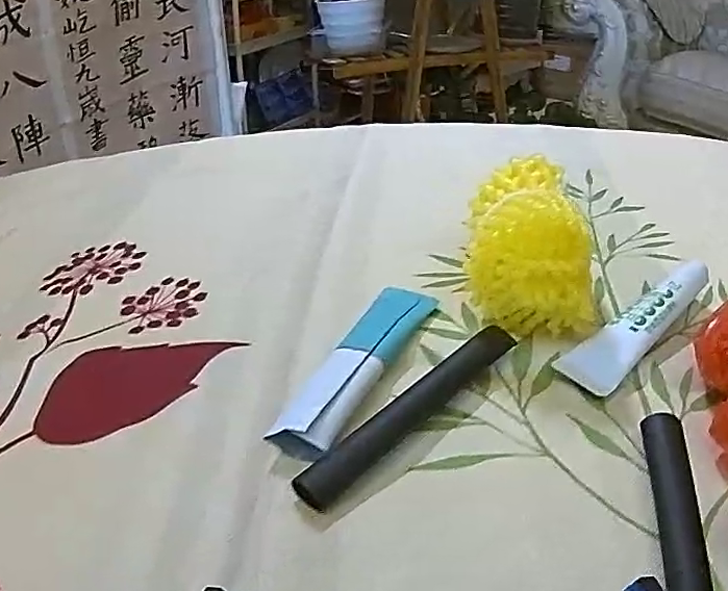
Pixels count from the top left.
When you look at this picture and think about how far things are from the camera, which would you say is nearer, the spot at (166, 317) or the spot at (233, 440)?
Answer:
spot at (233, 440)
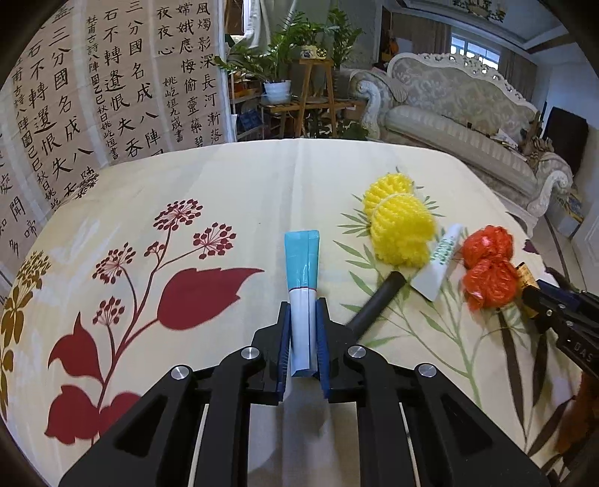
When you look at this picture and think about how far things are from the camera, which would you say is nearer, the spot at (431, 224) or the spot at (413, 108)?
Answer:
spot at (431, 224)
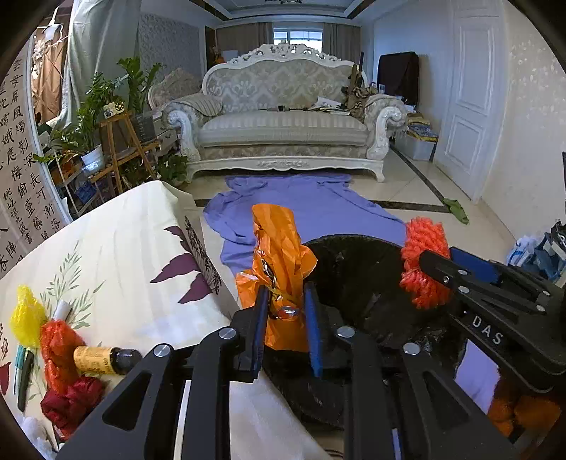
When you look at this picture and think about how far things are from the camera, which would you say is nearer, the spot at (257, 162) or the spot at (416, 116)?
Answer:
spot at (257, 162)
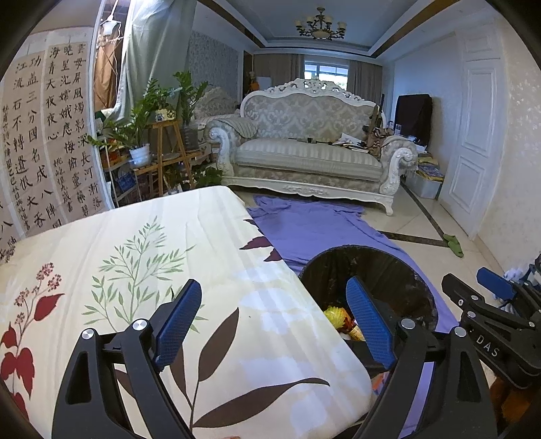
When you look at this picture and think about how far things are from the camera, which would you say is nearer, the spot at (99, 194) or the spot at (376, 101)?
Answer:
spot at (99, 194)
